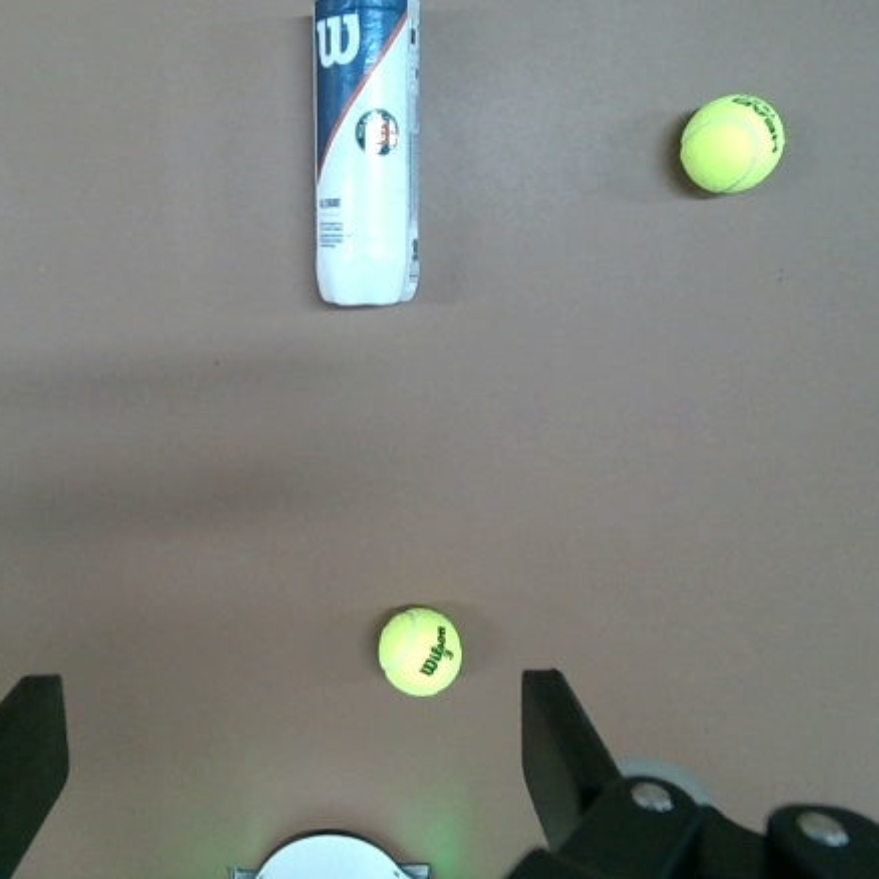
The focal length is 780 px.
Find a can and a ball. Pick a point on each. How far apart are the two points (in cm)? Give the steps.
Can: at (366, 17), depth ≈ 50.0 cm
Ball: at (731, 141), depth ≈ 52.8 cm
Gap across the image ≈ 26.1 cm
Depth gap = 52.8 - 50.0 = 2.8 cm
Straight-line distance = √(gap across the image² + depth gap²) = √(26.1² + 2.8²) = 26.2 cm
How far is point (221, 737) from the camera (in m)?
0.697
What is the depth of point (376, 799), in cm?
71.0
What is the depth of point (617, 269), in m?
0.604
